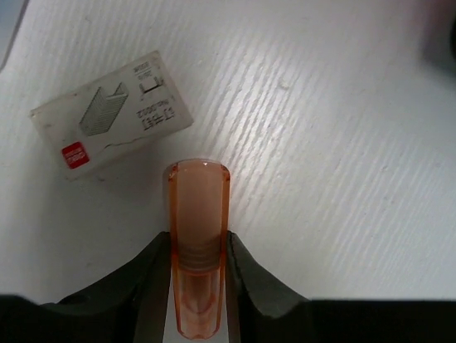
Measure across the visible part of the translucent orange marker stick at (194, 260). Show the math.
Real size ≈ 8.4 cm
Opposite edges: (191, 339), (200, 160)
Size in the image = √((200 - 191)² + (339 - 160)²) = 179 px
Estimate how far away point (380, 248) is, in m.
0.163
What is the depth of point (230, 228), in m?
0.153
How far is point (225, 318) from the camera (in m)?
0.163
